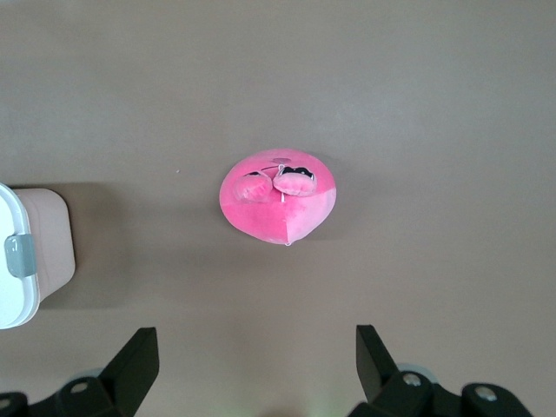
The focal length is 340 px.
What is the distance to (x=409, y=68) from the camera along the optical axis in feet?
1.892

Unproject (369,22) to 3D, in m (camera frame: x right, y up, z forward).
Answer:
(0.153, 0.320, 0.569)

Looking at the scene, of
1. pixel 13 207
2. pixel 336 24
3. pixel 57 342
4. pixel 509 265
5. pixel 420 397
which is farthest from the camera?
pixel 57 342

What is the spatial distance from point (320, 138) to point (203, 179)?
22.9 cm

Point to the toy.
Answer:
(278,195)

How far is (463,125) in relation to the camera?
587 mm

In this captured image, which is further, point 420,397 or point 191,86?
point 191,86

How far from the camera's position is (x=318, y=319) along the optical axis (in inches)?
26.13

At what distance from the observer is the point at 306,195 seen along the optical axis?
0.461m

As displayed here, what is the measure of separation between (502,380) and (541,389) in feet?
0.246

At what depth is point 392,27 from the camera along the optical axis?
56.8 cm

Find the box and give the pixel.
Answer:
(22, 257)

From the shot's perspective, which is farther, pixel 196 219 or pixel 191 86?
pixel 196 219

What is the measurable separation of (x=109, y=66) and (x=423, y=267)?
0.691 m

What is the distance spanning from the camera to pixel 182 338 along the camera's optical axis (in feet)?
2.263

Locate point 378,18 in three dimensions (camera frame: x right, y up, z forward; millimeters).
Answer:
(167, 325, 567)

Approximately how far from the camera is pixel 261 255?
2.133 feet

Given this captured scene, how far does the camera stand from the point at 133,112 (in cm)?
62.1

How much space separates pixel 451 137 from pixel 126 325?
73.0cm
